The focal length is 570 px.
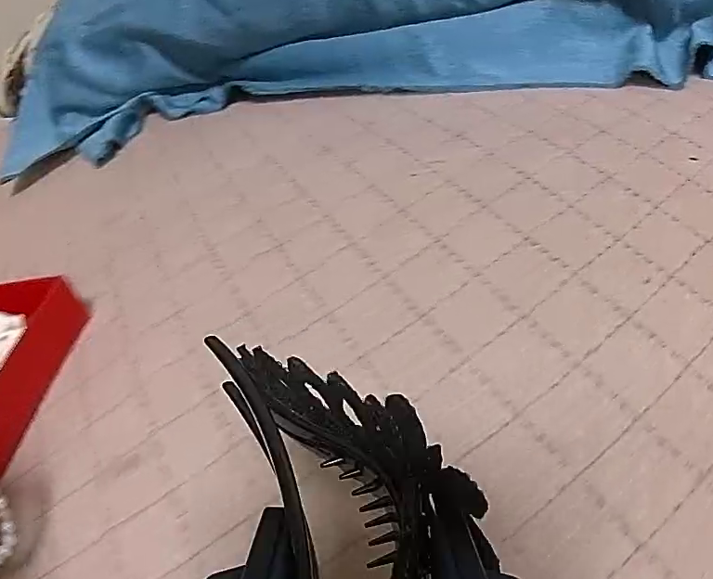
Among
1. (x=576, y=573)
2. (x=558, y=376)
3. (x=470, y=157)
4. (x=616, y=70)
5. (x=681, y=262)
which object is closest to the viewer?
(x=576, y=573)

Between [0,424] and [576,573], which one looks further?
[0,424]

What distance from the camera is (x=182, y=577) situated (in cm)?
19.0

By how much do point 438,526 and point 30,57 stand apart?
2.661 ft

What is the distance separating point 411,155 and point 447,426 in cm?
20.2

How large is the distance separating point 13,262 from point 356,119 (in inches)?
12.51

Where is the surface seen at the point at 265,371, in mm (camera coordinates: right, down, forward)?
(-22, 20, 137)

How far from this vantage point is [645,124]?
0.322m

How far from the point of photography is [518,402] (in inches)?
8.26

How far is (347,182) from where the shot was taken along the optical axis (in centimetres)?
35.5

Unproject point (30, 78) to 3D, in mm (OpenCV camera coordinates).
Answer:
(-423, -295, 628)

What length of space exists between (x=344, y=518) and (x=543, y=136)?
26.1 cm

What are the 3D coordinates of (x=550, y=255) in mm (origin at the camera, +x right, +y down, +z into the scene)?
(92, -18, 262)

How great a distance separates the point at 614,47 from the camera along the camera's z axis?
39.4 cm

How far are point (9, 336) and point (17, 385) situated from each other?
46 millimetres

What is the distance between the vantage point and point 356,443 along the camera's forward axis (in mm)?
122

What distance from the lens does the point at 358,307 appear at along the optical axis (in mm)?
272

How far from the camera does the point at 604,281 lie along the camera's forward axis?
0.791 feet

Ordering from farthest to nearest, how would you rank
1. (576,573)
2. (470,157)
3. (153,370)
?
(470,157), (153,370), (576,573)

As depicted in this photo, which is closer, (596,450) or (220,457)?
(596,450)

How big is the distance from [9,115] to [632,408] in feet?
3.268

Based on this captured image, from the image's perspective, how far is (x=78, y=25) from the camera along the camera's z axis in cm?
57.7

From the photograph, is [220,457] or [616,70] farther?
[616,70]
